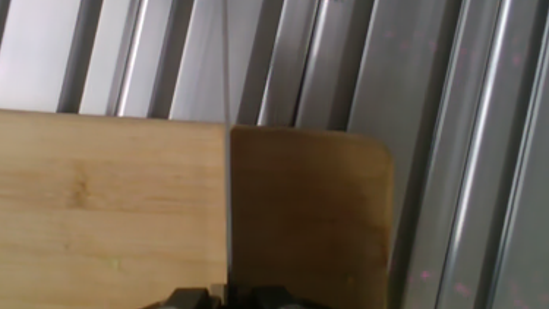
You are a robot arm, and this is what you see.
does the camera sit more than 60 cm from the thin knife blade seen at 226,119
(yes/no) no
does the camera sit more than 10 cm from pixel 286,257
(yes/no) yes
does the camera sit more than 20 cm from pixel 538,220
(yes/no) yes
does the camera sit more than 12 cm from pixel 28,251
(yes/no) yes
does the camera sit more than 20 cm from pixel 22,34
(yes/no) yes
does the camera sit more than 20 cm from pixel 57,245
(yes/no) yes
